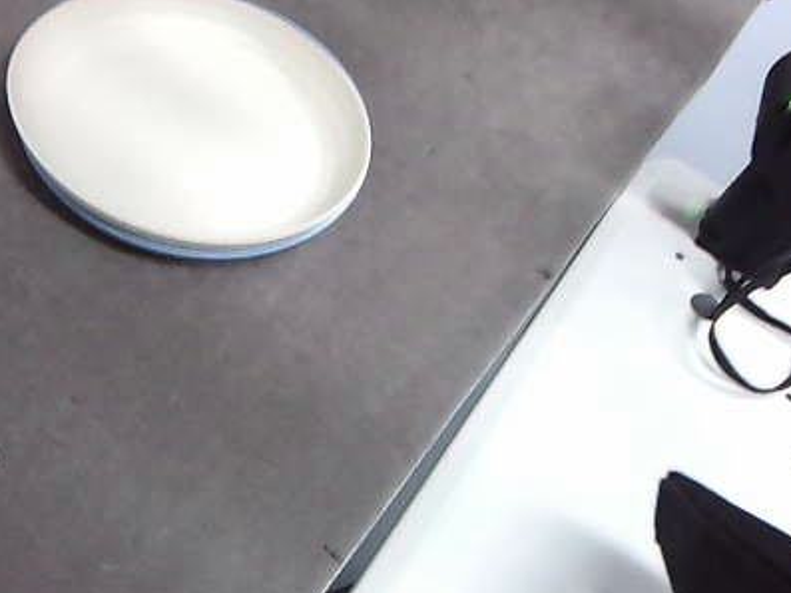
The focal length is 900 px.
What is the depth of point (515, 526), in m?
0.447
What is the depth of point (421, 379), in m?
0.483
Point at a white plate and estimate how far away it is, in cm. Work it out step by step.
Position in the image: (180, 114)
Edges: (7, 82), (367, 162)
Size in pixels = √((367 - 7)² + (162 - 82)²) = 369 px
Actual size ≈ 20.1 cm
Depth = focal length × actual size / size in pixels = 900 × 20.1 / 369 = 49.0 cm
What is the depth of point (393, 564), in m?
0.424
